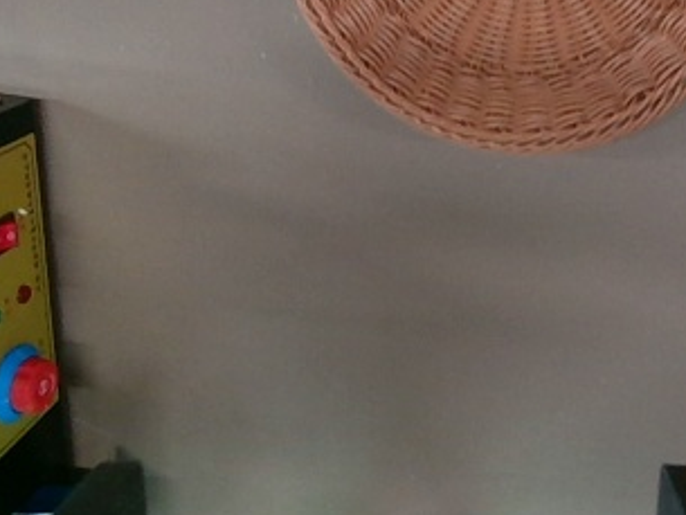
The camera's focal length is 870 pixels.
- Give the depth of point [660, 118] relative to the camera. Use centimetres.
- 55.0 centimeters.
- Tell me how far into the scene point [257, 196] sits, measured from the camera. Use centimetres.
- 65.8 centimeters.
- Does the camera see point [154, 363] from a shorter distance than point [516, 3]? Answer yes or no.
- No.
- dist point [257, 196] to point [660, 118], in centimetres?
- 29.4 centimeters.
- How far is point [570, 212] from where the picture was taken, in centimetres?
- 59.5 centimeters.
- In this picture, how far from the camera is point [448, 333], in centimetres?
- 66.1 centimeters.
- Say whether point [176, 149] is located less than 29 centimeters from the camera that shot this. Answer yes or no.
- No.
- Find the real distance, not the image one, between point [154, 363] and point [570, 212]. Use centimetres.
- 36.4 centimeters.
